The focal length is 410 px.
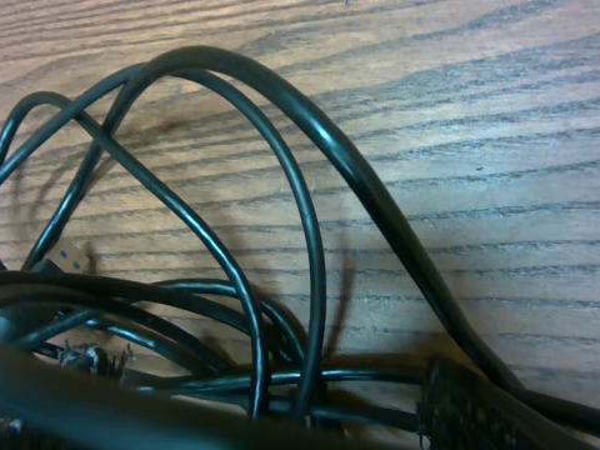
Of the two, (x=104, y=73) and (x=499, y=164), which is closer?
(x=499, y=164)

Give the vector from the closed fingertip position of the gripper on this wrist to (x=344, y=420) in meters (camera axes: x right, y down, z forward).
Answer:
(0.018, 0.021, 0.021)

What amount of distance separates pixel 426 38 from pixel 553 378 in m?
0.099

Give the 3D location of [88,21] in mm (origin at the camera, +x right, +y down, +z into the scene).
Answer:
(-88, -85, 162)

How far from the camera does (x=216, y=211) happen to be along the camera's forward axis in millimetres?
136

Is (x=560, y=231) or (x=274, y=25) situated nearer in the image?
(x=560, y=231)

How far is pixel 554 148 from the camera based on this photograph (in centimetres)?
11.0

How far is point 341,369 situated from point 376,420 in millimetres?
16

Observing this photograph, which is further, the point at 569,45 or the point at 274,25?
the point at 274,25

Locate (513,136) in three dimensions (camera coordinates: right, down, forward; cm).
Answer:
(5.8, -2.4, 11.3)

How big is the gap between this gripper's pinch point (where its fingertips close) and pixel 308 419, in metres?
0.031

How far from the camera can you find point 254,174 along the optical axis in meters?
0.134

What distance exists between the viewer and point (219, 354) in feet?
0.434

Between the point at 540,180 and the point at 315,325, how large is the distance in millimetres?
71

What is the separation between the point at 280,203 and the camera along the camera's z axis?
130 millimetres

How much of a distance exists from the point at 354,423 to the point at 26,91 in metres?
0.184

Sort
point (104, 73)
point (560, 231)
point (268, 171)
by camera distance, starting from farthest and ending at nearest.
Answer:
point (104, 73) → point (268, 171) → point (560, 231)

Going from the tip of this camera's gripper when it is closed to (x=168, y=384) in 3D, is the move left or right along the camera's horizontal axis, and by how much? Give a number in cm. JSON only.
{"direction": "left", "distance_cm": 3.7}

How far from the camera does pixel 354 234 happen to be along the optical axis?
0.123 m

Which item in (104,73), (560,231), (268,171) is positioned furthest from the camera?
(104,73)

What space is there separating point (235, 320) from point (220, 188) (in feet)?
0.146

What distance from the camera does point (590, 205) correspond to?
0.107m

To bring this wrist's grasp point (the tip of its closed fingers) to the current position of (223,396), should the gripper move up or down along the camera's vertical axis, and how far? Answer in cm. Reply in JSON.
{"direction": "down", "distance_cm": 2.0}

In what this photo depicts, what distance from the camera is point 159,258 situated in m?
0.141

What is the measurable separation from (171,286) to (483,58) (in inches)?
4.66

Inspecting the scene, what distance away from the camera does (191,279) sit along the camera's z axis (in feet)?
0.440

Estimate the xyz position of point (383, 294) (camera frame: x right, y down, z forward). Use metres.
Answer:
(0.024, 0.020, 0.119)
